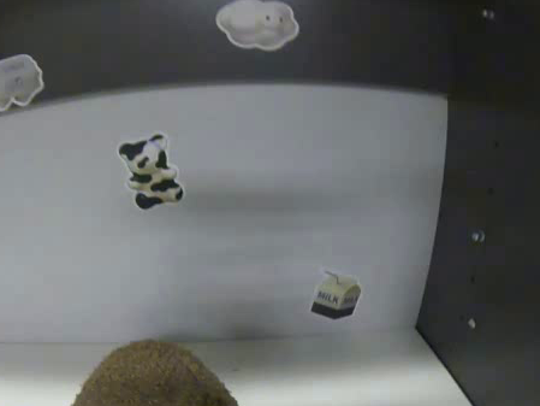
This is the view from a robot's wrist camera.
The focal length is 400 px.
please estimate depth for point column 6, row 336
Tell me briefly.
Along the camera's viewing axis, point column 6, row 336 is 24.6 cm out.

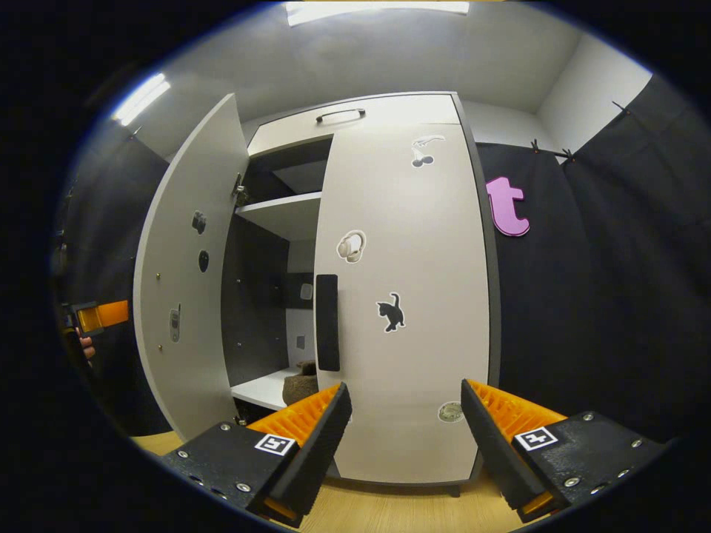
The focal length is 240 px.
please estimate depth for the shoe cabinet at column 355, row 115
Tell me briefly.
Along the camera's viewing axis, the shoe cabinet at column 355, row 115 is 42.0 cm out.

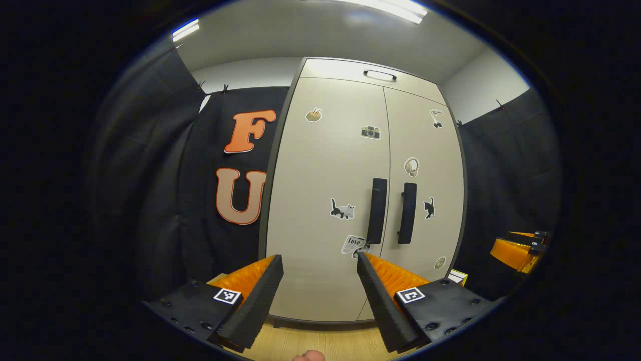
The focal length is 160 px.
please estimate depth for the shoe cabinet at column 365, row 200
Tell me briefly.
Along the camera's viewing axis, the shoe cabinet at column 365, row 200 is 36.5 cm out.

